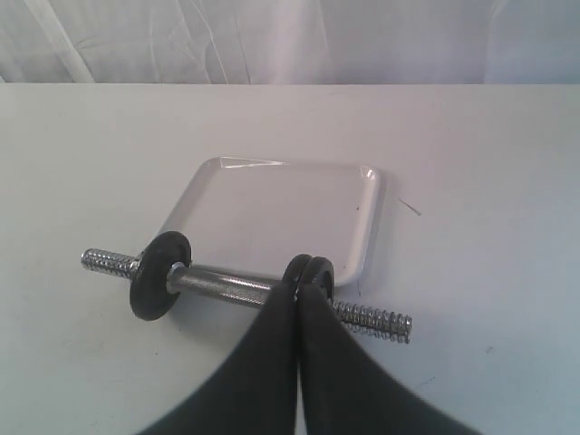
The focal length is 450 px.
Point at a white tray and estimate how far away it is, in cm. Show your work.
Pixel: (248, 215)
Opposite edges: (177, 202), (370, 228)
Size in pixels = √((370 - 177)² + (228 - 202)²) = 195 px
Actual size ≈ 25.8 cm
Depth = focal length × actual size / size in pixels = 450 × 25.8 / 195 = 59.5 cm
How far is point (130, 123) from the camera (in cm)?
77.5
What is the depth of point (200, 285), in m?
0.442
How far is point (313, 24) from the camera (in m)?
0.709
